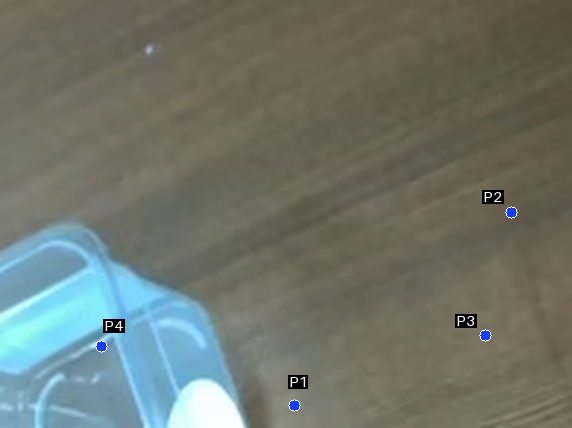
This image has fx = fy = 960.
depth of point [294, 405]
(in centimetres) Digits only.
42.9
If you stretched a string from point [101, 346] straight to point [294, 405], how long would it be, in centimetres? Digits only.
10.6
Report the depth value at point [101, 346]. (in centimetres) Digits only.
47.5
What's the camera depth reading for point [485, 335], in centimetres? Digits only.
40.2
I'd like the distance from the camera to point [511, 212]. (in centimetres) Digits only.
41.1
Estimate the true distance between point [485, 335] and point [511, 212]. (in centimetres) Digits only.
5.5
